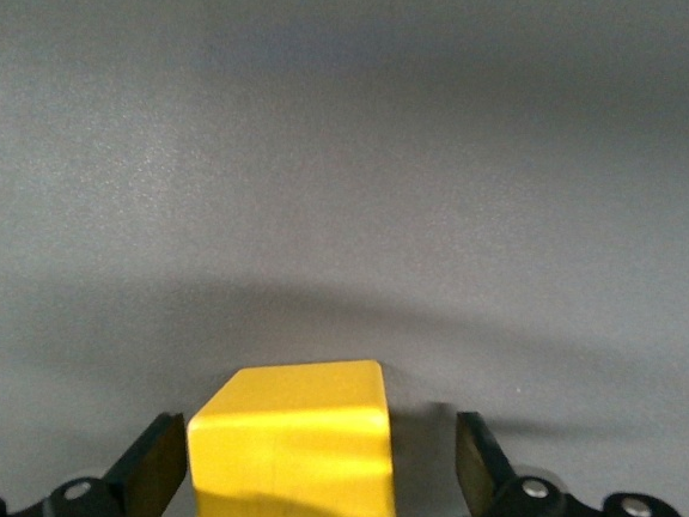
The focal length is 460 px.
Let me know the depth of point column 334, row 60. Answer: The distance between the lens and point column 334, row 60 is 15.8cm.
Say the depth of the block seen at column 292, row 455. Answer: The range from the camera to the block seen at column 292, row 455 is 11.0cm.
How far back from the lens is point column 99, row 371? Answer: From the viewpoint of this photo, point column 99, row 371 is 16.1cm away.
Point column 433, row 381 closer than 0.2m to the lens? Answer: Yes.
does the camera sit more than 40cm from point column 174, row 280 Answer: No.
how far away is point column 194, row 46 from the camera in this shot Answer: Seen from the camera, point column 194, row 46 lies at a depth of 15.9cm.
